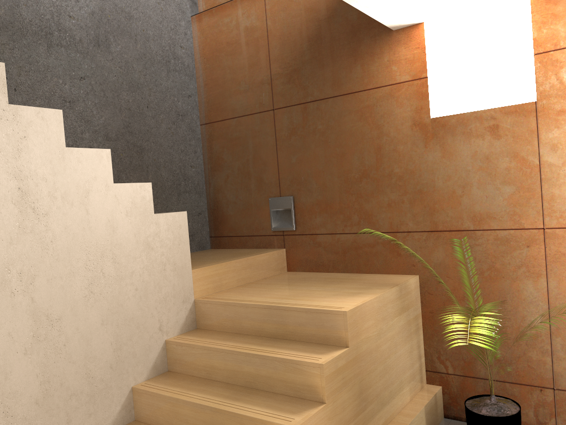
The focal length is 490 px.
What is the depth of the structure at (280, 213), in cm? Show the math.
Endpoints: (282, 196), (282, 230)
True size: about 26.6 cm
Size in pixels = 230 - 196 = 34 px
Distance = focal length * true size / size in pixels = 490 * 26.6 / 34 = 383.4 cm
